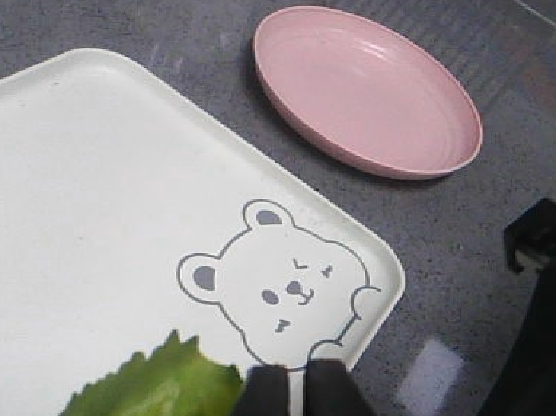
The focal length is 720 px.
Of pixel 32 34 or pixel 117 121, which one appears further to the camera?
pixel 32 34

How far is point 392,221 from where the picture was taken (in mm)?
504

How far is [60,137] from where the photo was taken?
0.44m

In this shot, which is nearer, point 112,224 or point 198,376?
point 198,376

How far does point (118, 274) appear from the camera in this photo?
0.39 meters

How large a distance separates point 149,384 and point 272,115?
424 millimetres

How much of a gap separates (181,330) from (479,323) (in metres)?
0.20

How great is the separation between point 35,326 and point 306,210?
0.19 metres

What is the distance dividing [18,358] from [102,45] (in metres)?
0.27

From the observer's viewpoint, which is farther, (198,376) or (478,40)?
(478,40)

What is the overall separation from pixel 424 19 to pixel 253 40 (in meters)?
0.24

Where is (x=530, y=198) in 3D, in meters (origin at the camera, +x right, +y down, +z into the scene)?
(0.207, -0.008, 0.588)

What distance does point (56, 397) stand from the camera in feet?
1.07

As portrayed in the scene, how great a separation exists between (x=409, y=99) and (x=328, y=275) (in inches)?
9.23

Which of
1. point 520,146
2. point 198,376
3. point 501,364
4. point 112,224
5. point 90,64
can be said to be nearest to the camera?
point 198,376

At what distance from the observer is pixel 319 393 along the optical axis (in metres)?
0.10

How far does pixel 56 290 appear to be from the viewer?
1.200ft

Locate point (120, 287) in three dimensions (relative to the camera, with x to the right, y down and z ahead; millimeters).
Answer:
(-83, 42, 380)

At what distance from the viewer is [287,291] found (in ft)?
1.37

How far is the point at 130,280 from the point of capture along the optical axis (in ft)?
1.27

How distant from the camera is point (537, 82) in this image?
74.9 centimetres

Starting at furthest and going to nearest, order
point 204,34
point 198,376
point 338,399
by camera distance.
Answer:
1. point 204,34
2. point 198,376
3. point 338,399

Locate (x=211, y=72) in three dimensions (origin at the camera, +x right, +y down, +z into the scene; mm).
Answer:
(-50, -103, 551)
